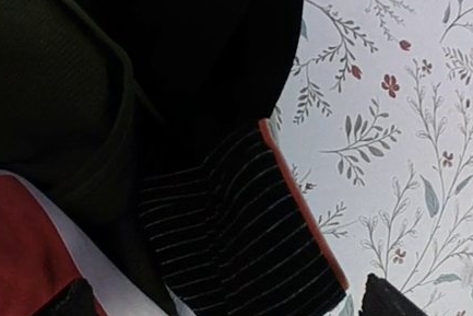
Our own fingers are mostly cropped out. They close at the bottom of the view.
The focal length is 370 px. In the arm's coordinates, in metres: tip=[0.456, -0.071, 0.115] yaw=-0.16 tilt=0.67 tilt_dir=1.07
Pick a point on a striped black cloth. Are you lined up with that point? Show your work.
Striped black cloth: at (239, 254)
Going straight down, the gripper lands at: (208, 275)
Offset right in the picture ≈ 0.010 m
Offset up in the picture ≈ 0.009 m
Picture right, in the arm's axes = (cos(yaw), sin(yaw)) = (cos(-0.16), sin(-0.16)) = (0.987, -0.159)
Picture up, in the arm's axes = (-sin(yaw), cos(yaw)) = (0.159, 0.987)
Move = offset right * picture right + offset up * picture up = 0.010 * (0.987, -0.159) + 0.009 * (0.159, 0.987) = (0.011, 0.007) m
New position = tip + move = (0.456, -0.071) + (0.011, 0.007) = (0.467, -0.064) m
Distance to move = sqrt(0.011^2 + 0.007^2) = 0.013 m
Lined up (within 0.02 m)? 0.013 < 0.02, so yes
